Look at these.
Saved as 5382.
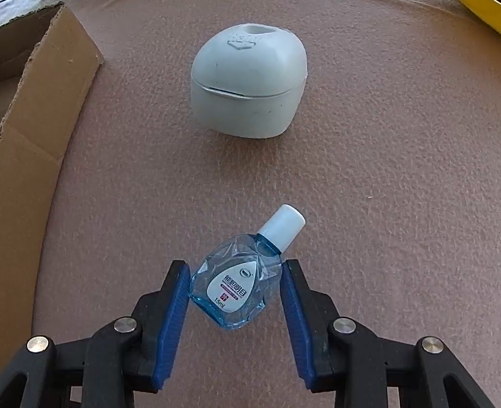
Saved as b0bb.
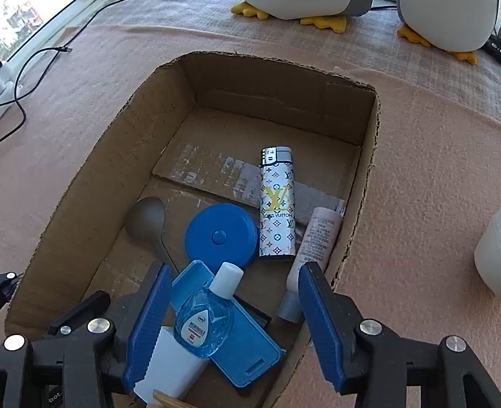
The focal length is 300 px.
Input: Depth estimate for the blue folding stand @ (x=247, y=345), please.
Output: around 0.157 m
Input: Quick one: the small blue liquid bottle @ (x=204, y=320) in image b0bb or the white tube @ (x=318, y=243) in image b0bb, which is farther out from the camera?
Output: the white tube
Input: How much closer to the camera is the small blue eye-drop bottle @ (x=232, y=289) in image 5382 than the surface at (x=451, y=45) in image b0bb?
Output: 0.138 m
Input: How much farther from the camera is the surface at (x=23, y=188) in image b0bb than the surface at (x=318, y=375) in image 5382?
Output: 0.204 m
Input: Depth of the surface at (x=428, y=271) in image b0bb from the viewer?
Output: around 0.179 m
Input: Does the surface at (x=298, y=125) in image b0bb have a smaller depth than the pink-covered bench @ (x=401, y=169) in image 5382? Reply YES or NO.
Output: NO
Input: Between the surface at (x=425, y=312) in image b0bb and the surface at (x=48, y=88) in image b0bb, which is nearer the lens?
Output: the surface at (x=425, y=312) in image b0bb
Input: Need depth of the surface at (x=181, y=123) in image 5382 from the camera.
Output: around 0.177 m
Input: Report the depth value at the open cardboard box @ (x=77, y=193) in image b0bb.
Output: around 0.181 m
